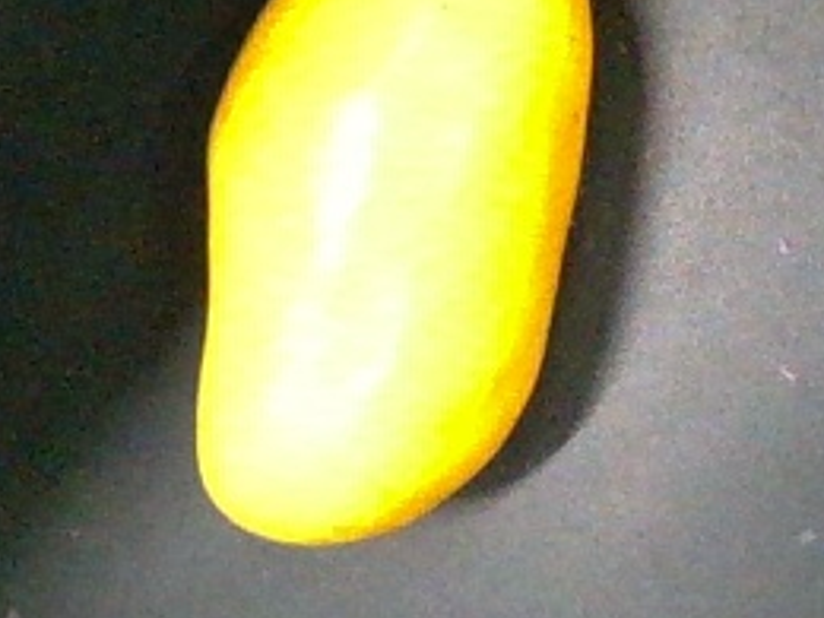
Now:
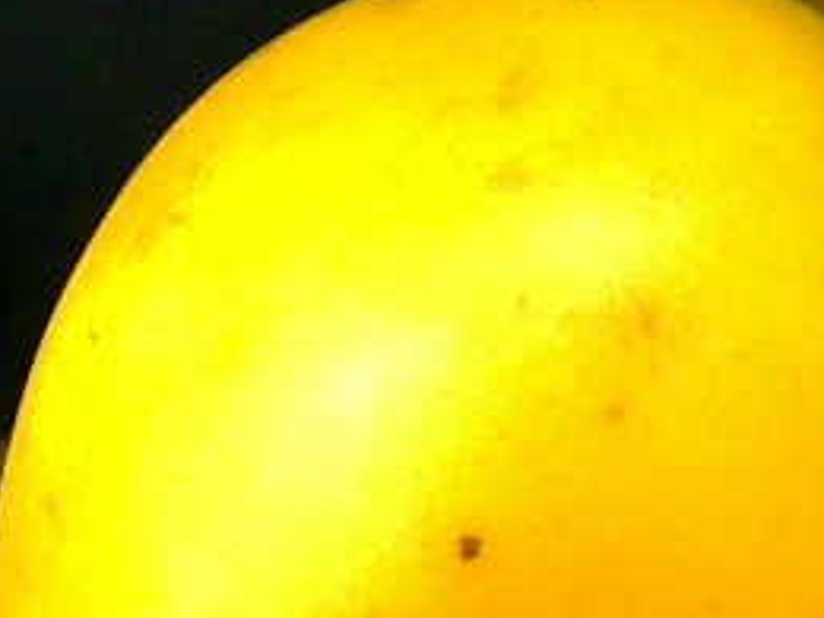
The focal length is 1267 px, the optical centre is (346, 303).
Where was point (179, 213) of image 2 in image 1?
moved
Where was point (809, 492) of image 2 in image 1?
moved
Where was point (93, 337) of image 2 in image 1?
moved
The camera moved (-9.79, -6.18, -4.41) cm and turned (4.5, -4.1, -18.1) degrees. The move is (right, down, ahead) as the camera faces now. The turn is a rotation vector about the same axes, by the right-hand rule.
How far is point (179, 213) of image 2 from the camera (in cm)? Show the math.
Match in image 1: it moved, so can't triangulate
Depth ~ 7.0 cm
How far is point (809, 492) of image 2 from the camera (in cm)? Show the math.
Match in image 1: it moved, so can't triangulate
Depth ~ 6.1 cm
